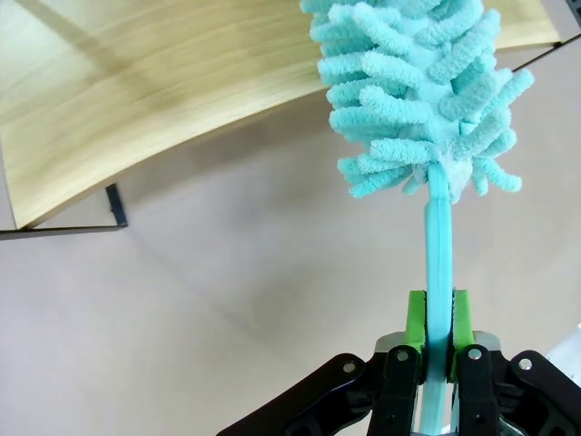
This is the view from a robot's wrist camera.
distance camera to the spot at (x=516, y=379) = 8.2 cm.
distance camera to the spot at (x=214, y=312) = 28.8 cm.
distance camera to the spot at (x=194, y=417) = 27.7 cm.
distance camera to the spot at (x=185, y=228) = 28.2 cm.
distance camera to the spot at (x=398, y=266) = 34.7 cm.
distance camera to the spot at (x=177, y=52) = 11.4 cm.
